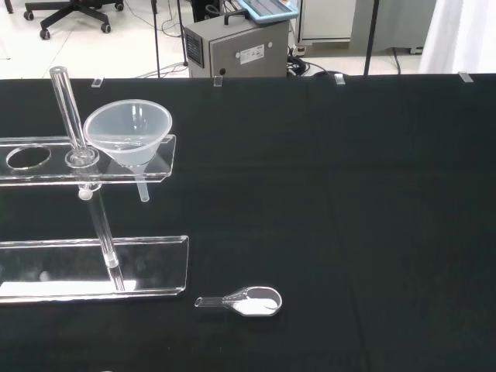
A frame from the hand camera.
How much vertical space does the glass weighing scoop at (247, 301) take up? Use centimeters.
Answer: 1.8 centimetres
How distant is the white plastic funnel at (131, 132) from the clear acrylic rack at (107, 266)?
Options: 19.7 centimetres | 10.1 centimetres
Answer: 19.7 centimetres
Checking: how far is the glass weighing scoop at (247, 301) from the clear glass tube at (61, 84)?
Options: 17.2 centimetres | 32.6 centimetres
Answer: 32.6 centimetres
